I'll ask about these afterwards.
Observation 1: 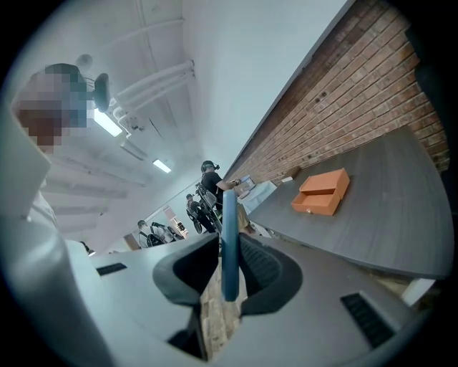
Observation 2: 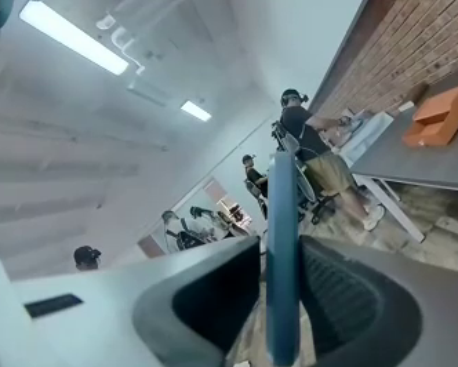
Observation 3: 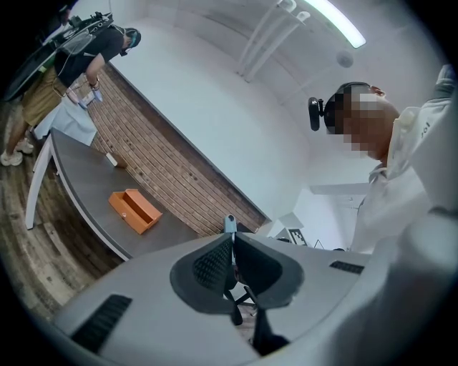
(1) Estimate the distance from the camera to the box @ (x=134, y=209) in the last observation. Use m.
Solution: 0.5 metres
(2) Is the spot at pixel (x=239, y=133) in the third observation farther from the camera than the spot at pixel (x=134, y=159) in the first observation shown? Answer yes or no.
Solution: no
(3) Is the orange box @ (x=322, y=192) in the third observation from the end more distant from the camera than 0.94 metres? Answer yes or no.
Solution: no
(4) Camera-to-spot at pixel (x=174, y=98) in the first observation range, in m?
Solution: 1.7 metres
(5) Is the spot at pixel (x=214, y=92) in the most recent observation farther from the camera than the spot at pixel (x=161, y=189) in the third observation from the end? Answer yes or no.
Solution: no
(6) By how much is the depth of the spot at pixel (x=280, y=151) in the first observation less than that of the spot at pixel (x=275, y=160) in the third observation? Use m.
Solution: 0.2 metres
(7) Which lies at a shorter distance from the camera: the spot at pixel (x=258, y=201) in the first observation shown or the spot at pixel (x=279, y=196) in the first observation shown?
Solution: the spot at pixel (x=279, y=196) in the first observation shown
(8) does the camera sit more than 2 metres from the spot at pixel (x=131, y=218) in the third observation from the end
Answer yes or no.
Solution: yes
